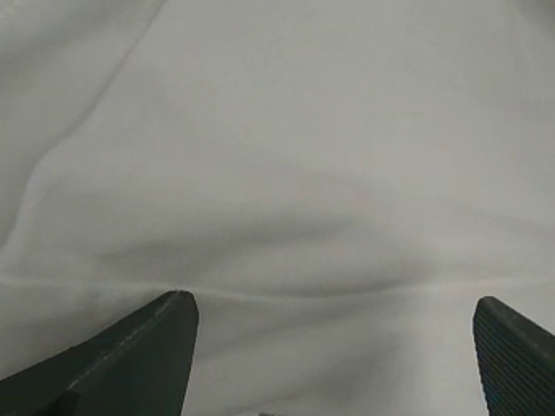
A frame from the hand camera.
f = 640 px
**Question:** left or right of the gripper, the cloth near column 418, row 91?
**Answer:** Right.

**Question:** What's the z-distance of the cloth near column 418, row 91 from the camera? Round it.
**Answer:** 18 centimetres.

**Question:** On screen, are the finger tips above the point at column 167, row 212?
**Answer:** No.

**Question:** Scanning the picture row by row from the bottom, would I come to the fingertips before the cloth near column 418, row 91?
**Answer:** Yes.

